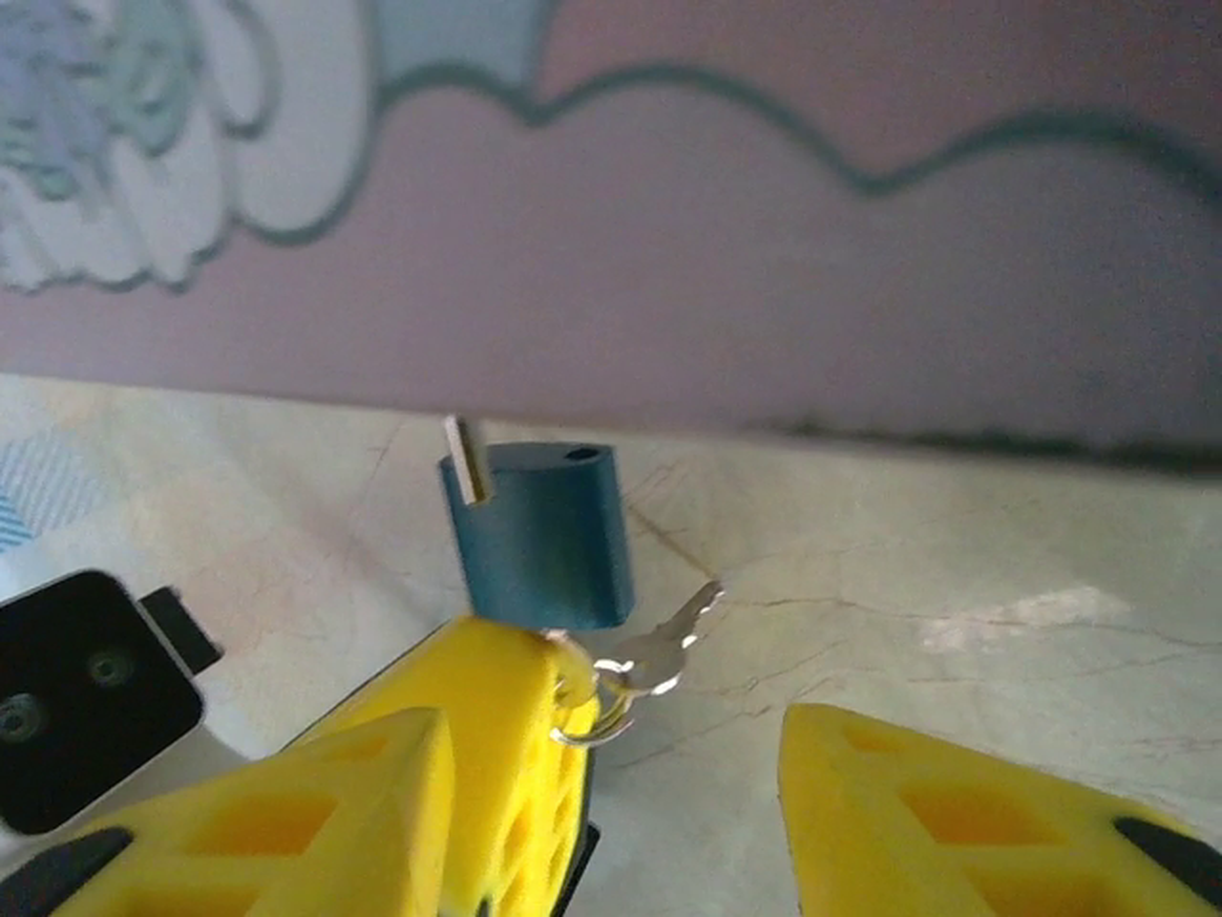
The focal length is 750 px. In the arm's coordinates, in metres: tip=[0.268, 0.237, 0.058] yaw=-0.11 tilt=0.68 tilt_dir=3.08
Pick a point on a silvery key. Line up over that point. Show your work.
Silvery key: pixel (669, 640)
Going straight down, the gripper lands at: (793, 562)
Offset right in the image ≈ -0.020 m
Offset up in the image ≈ -0.024 m
Image right, in the arm's axes = (cos(yaw), sin(yaw)) = (cos(-0.11), sin(-0.11)) = (0.994, -0.110)
Image up, in the arm's axes = (-sin(yaw), cos(yaw)) = (0.110, 0.994)
Move = offset right × image right + offset up × image up = -0.020 × (0.994, -0.110) + (-0.024) × (0.110, 0.994) = (-0.023, -0.022) m
Target = tip + move = (0.268, 0.237) + (-0.023, -0.022) = (0.245, 0.215) m
Length of the move = √((-0.023)² + (-0.022)²) = 0.032 m
Lined up before moving (within 0.02 m)? 0.032 ≥ 0.02, so no
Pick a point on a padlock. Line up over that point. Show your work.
Padlock: pixel (547, 539)
Going straight down, the gripper lands at: (793, 562)
Offset right in the image ≈ -0.019 m
Offset up in the image ≈ 0.017 m
Image right, in the arm's axes = (cos(yaw), sin(yaw)) = (cos(-0.11), sin(-0.11)) = (0.994, -0.110)
Image up, in the arm's axes = (-sin(yaw), cos(yaw)) = (0.110, 0.994)
Move = offset right × image right + offset up × image up = -0.019 × (0.994, -0.110) + 0.017 × (0.110, 0.994) = (-0.017, 0.019) m
Target = tip + move = (0.268, 0.237) + (-0.017, 0.019) = (0.251, 0.256) m
Length of the move = √((-0.017)² + 0.019²) = 0.025 m
Lined up before moving (within 0.02 m)? 0.025 ≥ 0.02, so no
